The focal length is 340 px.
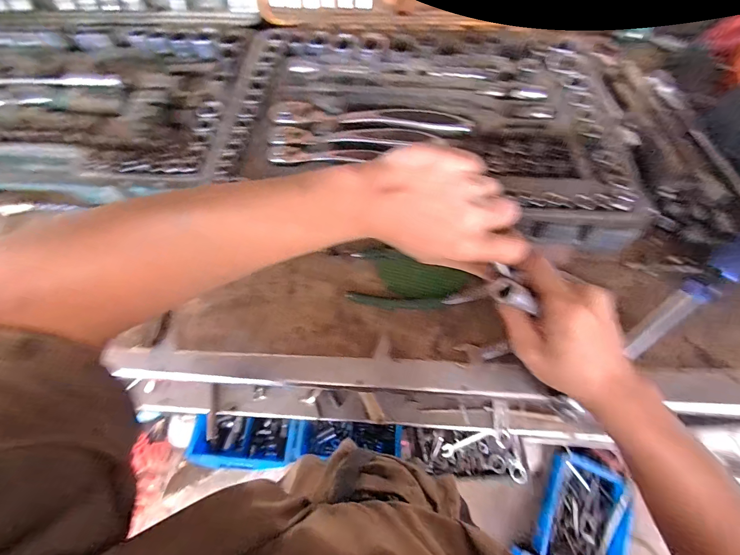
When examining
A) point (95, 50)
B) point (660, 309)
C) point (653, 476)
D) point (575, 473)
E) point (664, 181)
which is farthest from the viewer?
point (575, 473)

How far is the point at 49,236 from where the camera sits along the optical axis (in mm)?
196

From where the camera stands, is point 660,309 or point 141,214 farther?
point 660,309

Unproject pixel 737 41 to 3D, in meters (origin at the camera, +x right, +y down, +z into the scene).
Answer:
(0.532, -0.341, 0.485)

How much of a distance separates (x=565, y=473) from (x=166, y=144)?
1.482 meters

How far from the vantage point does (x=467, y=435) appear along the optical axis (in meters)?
1.057

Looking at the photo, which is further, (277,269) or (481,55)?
(481,55)

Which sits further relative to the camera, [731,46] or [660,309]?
[731,46]

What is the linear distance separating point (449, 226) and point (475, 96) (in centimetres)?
32.3

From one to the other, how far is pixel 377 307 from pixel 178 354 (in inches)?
8.44

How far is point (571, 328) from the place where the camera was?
0.243 m

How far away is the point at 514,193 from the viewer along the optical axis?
353mm

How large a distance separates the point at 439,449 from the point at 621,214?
92.4cm

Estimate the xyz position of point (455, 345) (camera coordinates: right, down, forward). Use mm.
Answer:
(88, 70, 343)

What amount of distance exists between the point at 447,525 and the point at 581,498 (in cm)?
112.5

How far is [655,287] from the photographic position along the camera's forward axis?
36.7 centimetres

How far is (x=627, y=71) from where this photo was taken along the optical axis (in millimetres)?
469

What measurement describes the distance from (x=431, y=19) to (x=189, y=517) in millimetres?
671

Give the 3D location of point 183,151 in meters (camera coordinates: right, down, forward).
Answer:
(-0.232, -0.156, 0.416)

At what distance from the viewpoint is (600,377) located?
0.822 feet

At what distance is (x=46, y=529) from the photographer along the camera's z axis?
0.157 meters

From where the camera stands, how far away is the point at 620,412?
0.249 meters

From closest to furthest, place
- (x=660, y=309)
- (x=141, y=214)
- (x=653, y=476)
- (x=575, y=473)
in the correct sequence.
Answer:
1. (x=141, y=214)
2. (x=653, y=476)
3. (x=660, y=309)
4. (x=575, y=473)
